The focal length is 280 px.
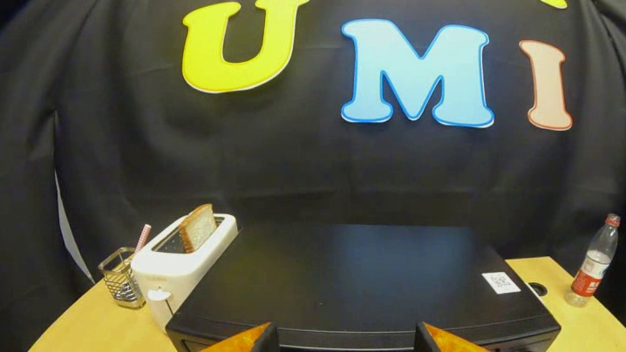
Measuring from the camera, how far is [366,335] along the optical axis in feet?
0.524

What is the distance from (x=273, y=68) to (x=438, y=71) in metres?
0.358

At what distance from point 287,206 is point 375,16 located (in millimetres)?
541

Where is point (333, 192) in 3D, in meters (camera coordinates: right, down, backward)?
(0.044, 0.040, -0.608)

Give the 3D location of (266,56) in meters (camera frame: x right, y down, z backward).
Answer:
(-0.110, -0.302, -0.556)

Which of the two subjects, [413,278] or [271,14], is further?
[271,14]

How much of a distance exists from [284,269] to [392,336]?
0.429 ft

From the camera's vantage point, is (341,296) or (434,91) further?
(434,91)

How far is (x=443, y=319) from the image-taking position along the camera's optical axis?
6.63 inches

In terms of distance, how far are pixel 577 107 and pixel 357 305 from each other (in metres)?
0.849

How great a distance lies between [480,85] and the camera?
0.539 m

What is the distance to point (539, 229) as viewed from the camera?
1.889 feet

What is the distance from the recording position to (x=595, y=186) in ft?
1.650

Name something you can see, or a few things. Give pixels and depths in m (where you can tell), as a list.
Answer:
- wooden table (78, 348)
- plastic bottle (593, 260): 0.302 m
- white toaster (182, 260): 0.299 m
- toaster oven (357, 287): 0.223 m
- wire basket (120, 278)

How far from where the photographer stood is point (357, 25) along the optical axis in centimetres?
54.3

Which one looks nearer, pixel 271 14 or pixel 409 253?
pixel 409 253

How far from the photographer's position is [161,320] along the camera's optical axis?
0.289 m

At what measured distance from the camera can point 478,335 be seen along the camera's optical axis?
0.471 feet
